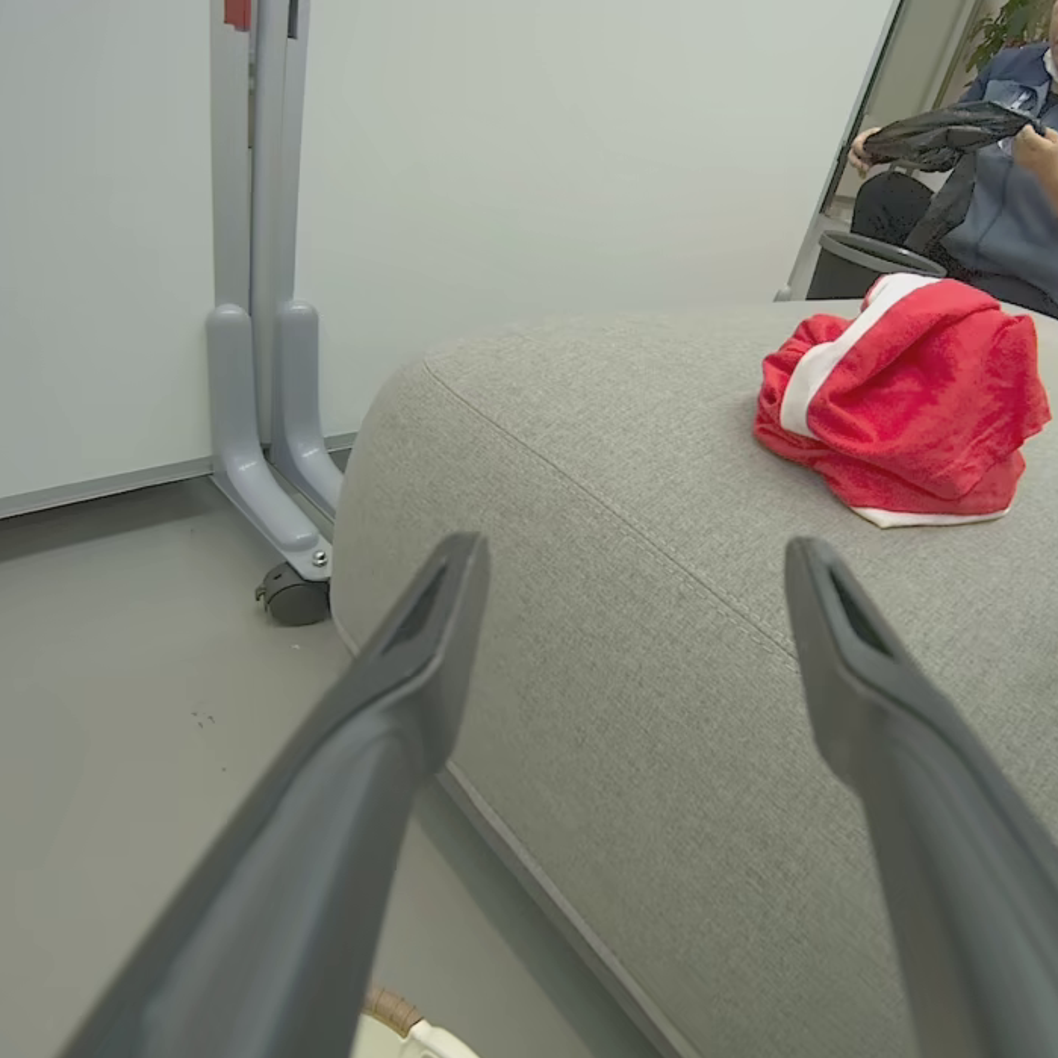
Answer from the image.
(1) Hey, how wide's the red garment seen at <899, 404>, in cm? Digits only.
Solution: 13.2
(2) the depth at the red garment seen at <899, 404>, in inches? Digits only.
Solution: 14.8
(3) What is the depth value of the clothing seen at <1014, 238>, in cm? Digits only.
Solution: 160.1
